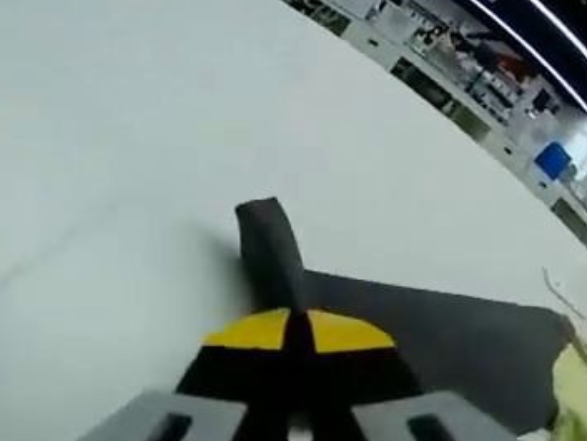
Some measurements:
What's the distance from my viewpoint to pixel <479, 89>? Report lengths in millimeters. ~4904 mm
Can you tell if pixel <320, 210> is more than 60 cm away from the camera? no
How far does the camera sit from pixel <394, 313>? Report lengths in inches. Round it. ~8 in
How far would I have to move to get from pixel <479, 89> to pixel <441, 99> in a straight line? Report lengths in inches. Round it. ~105 in
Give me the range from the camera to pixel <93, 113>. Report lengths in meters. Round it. ~0.19 m
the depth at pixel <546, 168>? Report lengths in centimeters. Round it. ~221 cm
